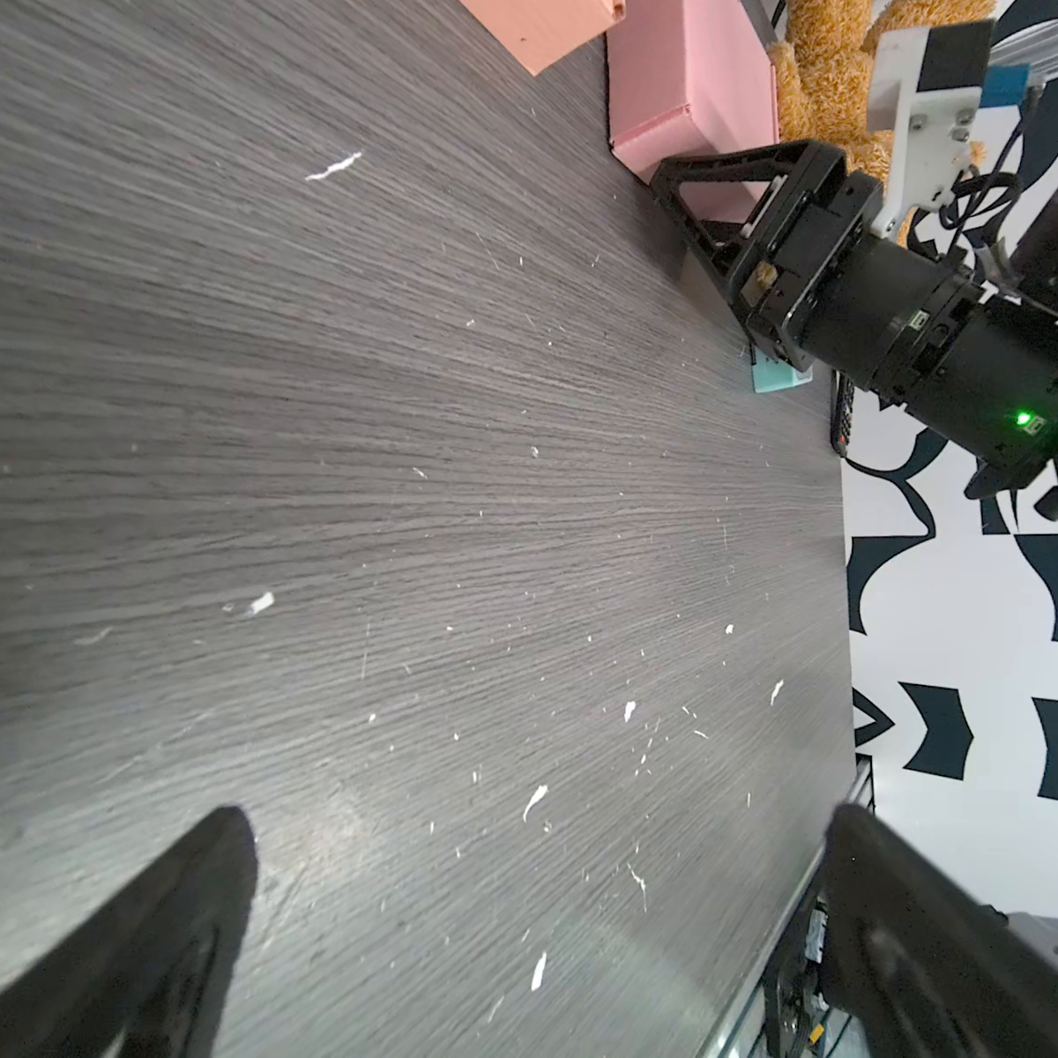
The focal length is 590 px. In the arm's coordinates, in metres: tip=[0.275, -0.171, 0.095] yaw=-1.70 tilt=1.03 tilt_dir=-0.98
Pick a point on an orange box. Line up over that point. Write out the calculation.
Orange box: pixel (531, 41)
Where the gripper would land: (259, 758)
Error right in the picture ≈ 0.084 m
Error up in the picture ≈ 0.237 m
Picture right, in the arm's axes = (cos(yaw), sin(yaw)) = (cos(-1.70), sin(-1.70)) = (-0.129, -0.992)
Picture up, in the arm's axes = (-sin(yaw), cos(yaw)) = (0.992, -0.129)
Move = error right · picture right + error up · picture up = 0.084 · (-0.129, -0.992) + 0.237 · (0.992, -0.129) = (0.224, -0.114) m
Target = tip + move = (0.275, -0.171) + (0.224, -0.114) = (0.499, -0.285) m
Distance to move = √(0.224² + (-0.114)²) = 0.251 m
Already lined up (within 0.02 m)? 0.251 ≥ 0.02, so no
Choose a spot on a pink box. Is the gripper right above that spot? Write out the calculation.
Pink box: pixel (689, 63)
Where the gripper would land: (259, 758)
Error right in the picture ≈ 0.158 m
Error up in the picture ≈ 0.263 m
Picture right, in the arm's axes = (cos(yaw), sin(yaw)) = (cos(-1.70), sin(-1.70)) = (-0.129, -0.992)
Picture up, in the arm's axes = (-sin(yaw), cos(yaw)) = (0.992, -0.129)
Move = error right · picture right + error up · picture up = 0.158 · (-0.129, -0.992) + 0.263 · (0.992, -0.129) = (0.241, -0.191) m
Target = tip + move = (0.275, -0.171) + (0.241, -0.191) = (0.516, -0.362) m
Distance to move = √(0.241² + (-0.191)²) = 0.308 m
Lined up (within 0.02 m)? 0.308 ≥ 0.02, so no
